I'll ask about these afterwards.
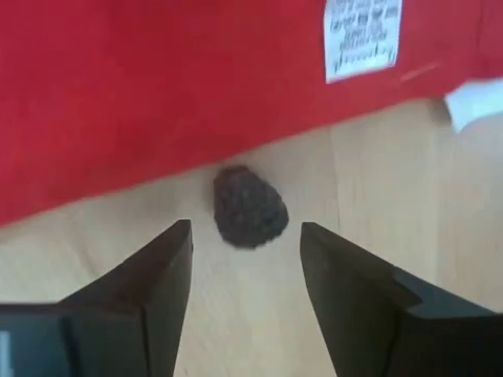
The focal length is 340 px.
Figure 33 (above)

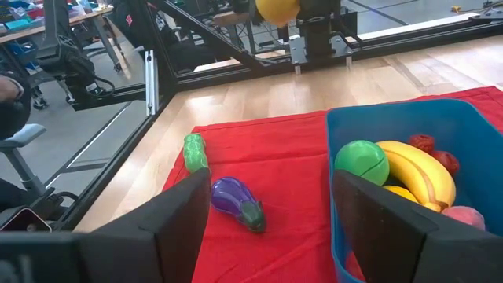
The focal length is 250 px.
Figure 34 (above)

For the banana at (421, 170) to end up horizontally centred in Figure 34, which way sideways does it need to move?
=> left
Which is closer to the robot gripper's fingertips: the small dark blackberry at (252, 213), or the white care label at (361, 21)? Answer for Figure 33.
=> the small dark blackberry
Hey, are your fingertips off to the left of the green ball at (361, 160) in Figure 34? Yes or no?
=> yes
